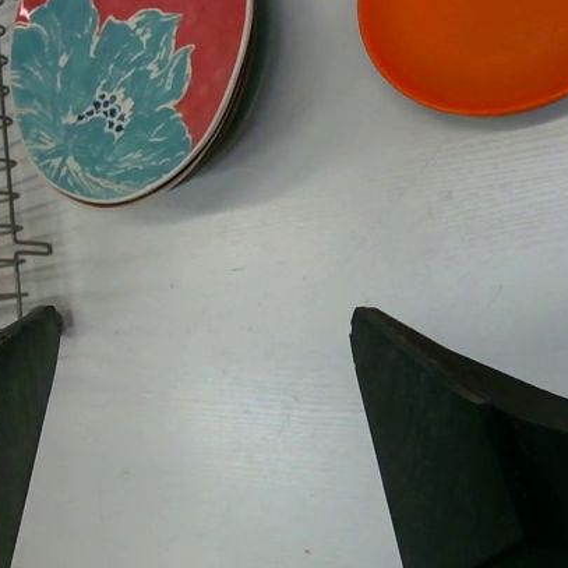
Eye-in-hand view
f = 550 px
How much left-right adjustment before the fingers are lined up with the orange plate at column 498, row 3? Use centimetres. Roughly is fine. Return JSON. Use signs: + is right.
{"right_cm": 16}
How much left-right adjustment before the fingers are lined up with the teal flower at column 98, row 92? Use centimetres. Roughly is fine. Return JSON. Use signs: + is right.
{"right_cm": -7}
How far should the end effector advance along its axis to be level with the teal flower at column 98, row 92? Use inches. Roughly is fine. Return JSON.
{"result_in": 10}
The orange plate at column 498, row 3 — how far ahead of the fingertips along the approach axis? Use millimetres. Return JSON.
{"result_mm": 207}
